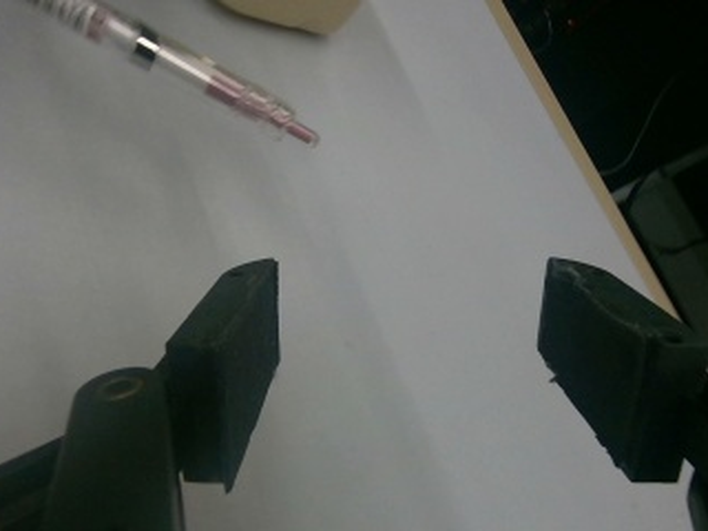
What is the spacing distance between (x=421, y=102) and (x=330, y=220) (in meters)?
0.123

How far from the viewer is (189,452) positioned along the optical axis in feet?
0.228

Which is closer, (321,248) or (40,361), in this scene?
(40,361)

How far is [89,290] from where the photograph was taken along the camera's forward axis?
14.4 centimetres

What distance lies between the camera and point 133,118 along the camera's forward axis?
17.6 centimetres

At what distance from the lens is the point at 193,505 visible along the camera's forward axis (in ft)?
0.422

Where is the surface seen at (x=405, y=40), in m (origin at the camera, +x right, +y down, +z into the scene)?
(0.034, -0.145, 0.309)

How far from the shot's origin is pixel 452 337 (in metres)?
0.220

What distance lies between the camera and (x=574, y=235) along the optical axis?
32.9 centimetres

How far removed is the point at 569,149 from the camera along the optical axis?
386 millimetres

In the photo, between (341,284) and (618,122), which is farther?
(618,122)

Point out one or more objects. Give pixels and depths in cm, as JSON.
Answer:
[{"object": "pen", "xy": [220, 85], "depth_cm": 14.7}]

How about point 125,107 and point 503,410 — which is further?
point 503,410

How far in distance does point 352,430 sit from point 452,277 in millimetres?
97

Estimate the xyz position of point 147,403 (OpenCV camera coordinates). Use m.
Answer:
(-0.026, 0.018, 0.062)

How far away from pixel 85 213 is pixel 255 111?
6.2 centimetres

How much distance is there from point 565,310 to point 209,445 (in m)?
0.065

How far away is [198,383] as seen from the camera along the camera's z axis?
6.8 centimetres
